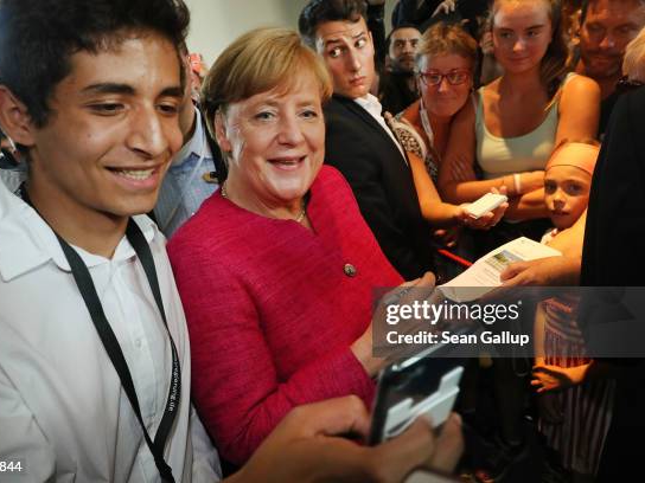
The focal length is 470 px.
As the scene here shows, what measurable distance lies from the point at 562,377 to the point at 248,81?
1131mm

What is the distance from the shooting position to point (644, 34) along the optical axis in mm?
1309

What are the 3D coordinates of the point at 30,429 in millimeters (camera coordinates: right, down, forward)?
(-400, 257, 634)

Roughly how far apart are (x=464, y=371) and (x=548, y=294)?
36.9 inches

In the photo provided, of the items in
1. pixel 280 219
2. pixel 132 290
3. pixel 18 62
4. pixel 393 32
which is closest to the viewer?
pixel 18 62

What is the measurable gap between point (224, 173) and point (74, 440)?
93cm

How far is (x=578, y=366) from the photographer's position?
134 cm

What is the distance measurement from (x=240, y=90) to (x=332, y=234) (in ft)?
1.34

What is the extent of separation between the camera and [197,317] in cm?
92

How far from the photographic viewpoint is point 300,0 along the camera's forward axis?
293cm

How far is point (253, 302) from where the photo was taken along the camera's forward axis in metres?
0.95

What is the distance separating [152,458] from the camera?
0.81 metres

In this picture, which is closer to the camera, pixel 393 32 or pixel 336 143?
pixel 336 143

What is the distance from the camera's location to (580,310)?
1.12m

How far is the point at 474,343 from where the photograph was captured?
586 mm

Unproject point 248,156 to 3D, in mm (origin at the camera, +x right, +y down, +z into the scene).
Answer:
(-171, -195, 1084)

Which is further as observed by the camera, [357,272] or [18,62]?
[357,272]

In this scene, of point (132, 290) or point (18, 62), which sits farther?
point (132, 290)

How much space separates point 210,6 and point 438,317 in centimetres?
262

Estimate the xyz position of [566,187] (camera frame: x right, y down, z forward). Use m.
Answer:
(0.82, -0.18, 1.63)

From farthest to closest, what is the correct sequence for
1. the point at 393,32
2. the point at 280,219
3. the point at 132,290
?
the point at 393,32, the point at 280,219, the point at 132,290

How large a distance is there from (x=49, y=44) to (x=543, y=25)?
172cm

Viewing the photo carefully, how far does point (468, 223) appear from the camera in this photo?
1.81 m
